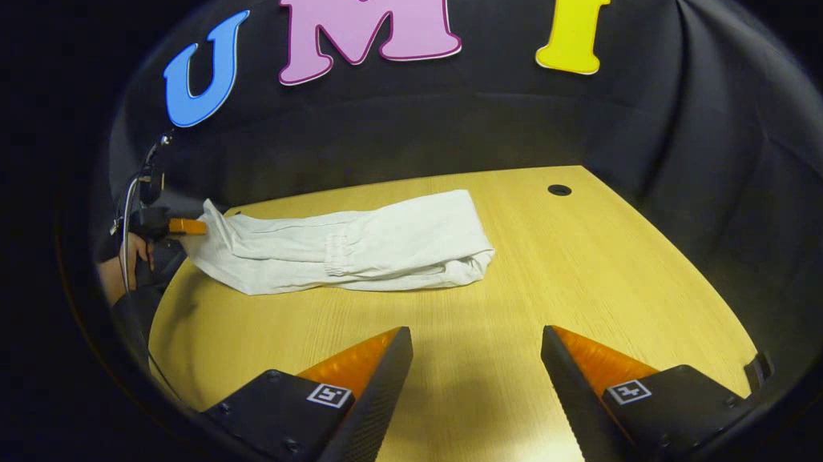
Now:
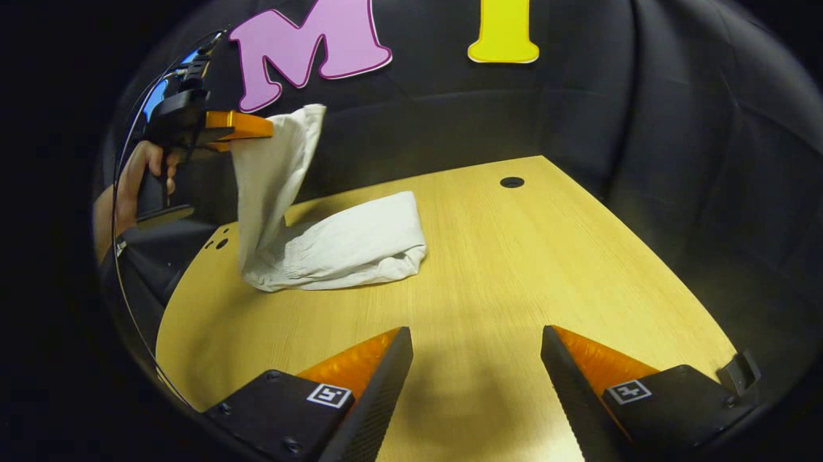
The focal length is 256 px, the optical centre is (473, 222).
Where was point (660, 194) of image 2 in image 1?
[687, 213]
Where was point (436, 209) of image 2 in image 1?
[488, 210]
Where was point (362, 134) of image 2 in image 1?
[414, 125]
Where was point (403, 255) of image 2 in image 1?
[470, 258]
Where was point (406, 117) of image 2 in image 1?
[463, 112]
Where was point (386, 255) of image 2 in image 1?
[452, 258]
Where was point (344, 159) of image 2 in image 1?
[388, 148]
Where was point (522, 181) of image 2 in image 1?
[568, 189]
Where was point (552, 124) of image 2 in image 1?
[597, 136]
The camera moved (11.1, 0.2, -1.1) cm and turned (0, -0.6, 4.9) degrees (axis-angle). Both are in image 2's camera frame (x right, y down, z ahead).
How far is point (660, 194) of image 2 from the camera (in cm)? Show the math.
Match in image 1: (687, 213)
Lens distortion: too large to triangulate
Estimated depth ~ 54.1 cm
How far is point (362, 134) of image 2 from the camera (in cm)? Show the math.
Match in image 1: (414, 125)
Lens distortion: too large to triangulate
Estimated depth ~ 51.4 cm
